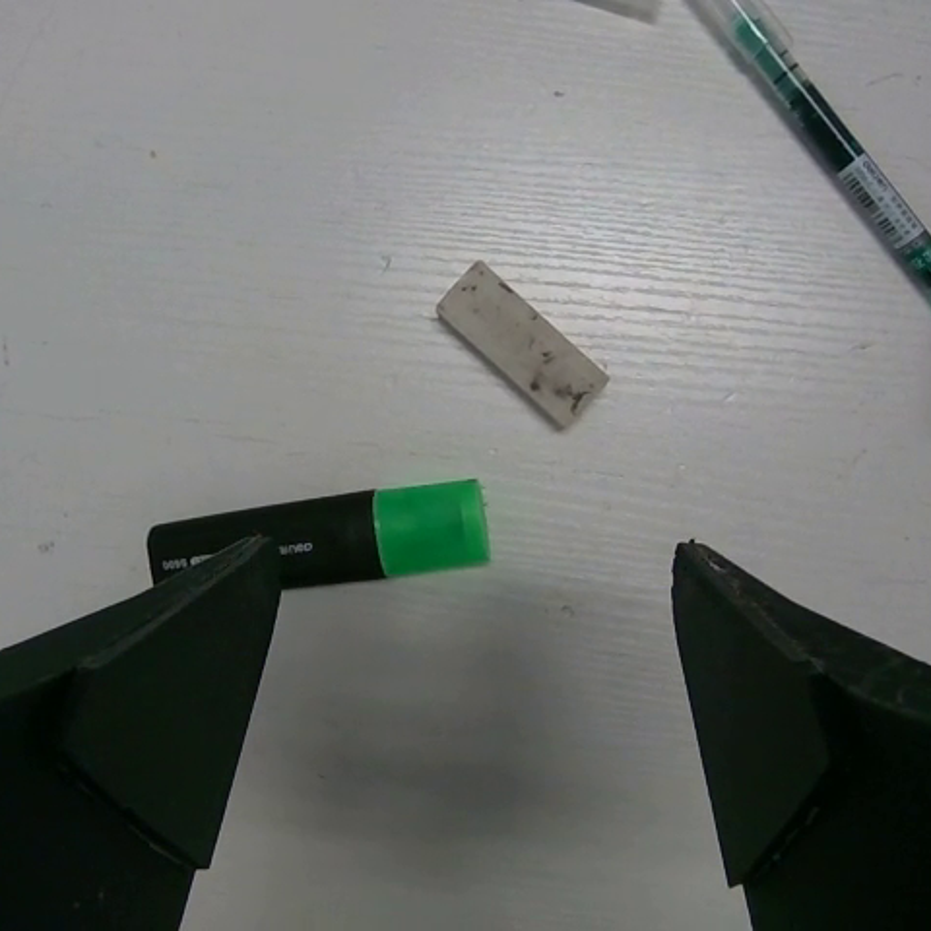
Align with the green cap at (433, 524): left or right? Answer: The green cap at (433, 524)? left.
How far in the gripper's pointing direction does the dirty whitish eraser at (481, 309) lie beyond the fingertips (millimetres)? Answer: 101 millimetres from the fingertips.
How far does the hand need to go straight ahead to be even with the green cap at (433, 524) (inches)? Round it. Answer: I'd say 2 inches.
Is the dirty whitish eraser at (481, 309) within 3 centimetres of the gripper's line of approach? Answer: Yes.
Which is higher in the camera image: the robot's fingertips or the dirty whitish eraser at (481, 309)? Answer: The dirty whitish eraser at (481, 309) is higher in the camera image.
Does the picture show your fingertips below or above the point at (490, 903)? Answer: The fingertips appear above the point at (490, 903) in the picture.
